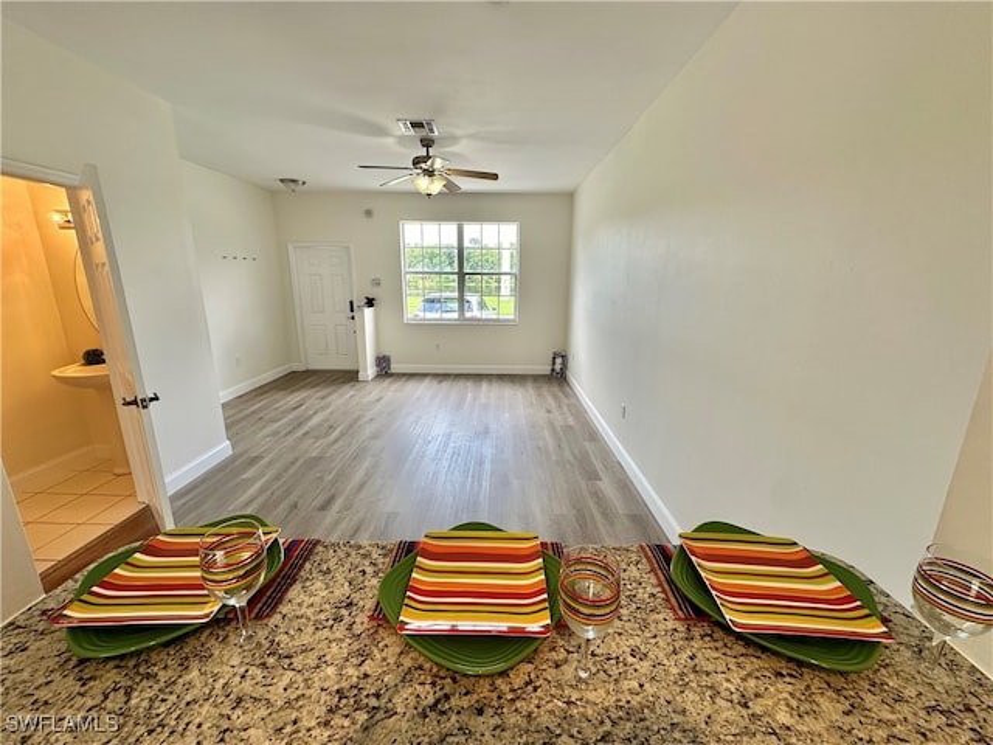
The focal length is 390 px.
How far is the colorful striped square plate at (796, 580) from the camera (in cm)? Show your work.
Opposite edges: (680, 535), (891, 641)
Physical size ~ 41.4 cm
Size in pixels = sqrt((891 - 680)**2 + (641 - 535)**2) = 236 px
Distance from the camera = focal length * physical size / size in pixels = 390 * 41.4 / 236 = 68.4 cm
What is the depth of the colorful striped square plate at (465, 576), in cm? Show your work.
Opposite edges: (398, 615), (551, 615)
Physical size ~ 26.6 cm
Size in pixels = 551 - 398 = 153 px
Distance from the camera = focal length * physical size / size in pixels = 390 * 26.6 / 153 = 67.8 cm
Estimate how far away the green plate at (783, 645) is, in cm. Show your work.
Opposite edges: (670, 569), (882, 647)
Physical size ~ 35.8 cm
Size in pixels = sqrt((882 - 670)**2 + (647 - 569)**2) = 226 px
Distance from the camera = focal length * physical size / size in pixels = 390 * 35.8 / 226 = 61.8 cm
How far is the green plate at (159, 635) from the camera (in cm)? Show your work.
Opposite edges: (66, 628), (282, 565)
Physical size ~ 35.3 cm
Size in pixels = sqrt((282 - 66)**2 + (628 - 565)**2) = 225 px
Distance from the camera = focal length * physical size / size in pixels = 390 * 35.3 / 225 = 61.2 cm
